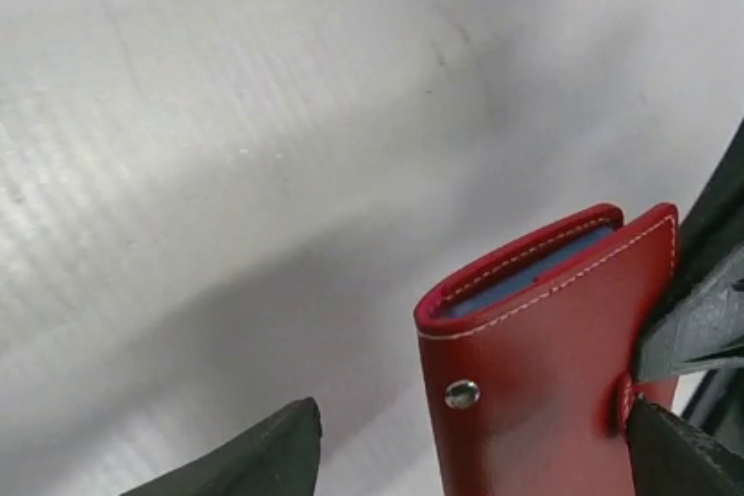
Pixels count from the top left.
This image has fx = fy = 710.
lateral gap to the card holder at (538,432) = 16 millimetres right
